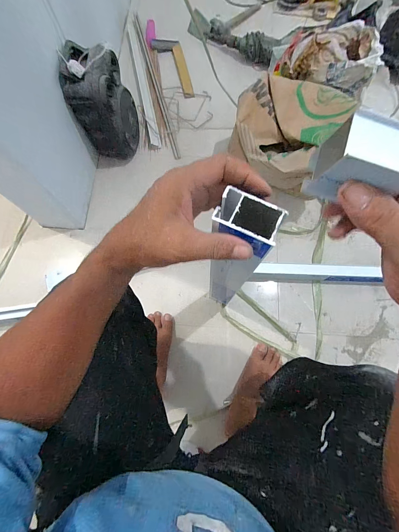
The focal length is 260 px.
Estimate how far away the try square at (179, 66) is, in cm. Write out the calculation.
Endpoints: (154, 39), (194, 96)
Actual size ≈ 28.0 cm
Size in the image = √((194 − 154)² + (96 − 39)²) = 70 px
Depth = focal length × actual size / size in the image = 260 × 28.0 / 70 = 104.0 cm
